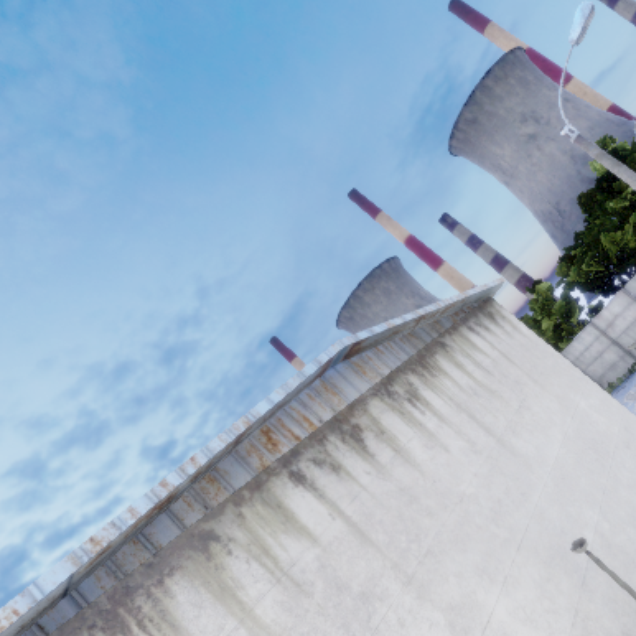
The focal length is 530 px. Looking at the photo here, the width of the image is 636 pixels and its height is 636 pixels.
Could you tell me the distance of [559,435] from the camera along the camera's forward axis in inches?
485

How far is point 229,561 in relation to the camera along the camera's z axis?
6.94 metres

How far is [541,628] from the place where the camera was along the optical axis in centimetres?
794

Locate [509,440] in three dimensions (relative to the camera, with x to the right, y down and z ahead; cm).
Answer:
(437, 279, 1132)

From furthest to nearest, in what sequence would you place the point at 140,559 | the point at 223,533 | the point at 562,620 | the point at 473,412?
the point at 473,412
the point at 562,620
the point at 223,533
the point at 140,559

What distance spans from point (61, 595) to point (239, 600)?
6.39 ft

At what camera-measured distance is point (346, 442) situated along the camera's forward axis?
931 cm

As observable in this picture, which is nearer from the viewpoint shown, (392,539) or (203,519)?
(203,519)

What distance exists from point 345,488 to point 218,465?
2.07 m

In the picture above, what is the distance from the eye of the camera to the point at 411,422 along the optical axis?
10403 millimetres

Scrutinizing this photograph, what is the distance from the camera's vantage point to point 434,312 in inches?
520

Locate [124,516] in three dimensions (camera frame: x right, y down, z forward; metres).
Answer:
(-2.12, 2.26, 6.26)

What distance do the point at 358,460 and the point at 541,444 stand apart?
5290mm

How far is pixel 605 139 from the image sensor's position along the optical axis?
38.2 m

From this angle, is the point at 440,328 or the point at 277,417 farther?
the point at 440,328

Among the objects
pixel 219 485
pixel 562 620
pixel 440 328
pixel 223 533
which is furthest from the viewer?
pixel 440 328

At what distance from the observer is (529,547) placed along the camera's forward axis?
9141mm

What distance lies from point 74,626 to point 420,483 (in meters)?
5.57

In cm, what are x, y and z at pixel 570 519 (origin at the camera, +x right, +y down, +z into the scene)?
(527, 421, 1018)

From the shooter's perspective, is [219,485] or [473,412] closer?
[219,485]

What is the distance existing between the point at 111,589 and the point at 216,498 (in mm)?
1690

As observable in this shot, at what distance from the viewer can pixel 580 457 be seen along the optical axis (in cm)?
1202

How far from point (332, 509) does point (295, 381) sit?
2183 mm
